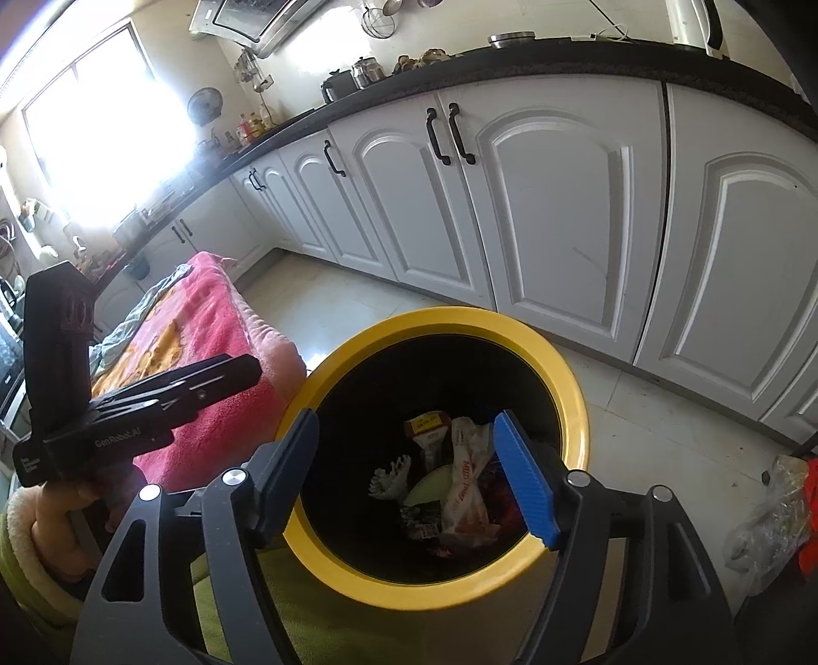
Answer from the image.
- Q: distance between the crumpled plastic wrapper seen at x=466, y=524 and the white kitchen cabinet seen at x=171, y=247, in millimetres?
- Straight line: 1958 millimeters.
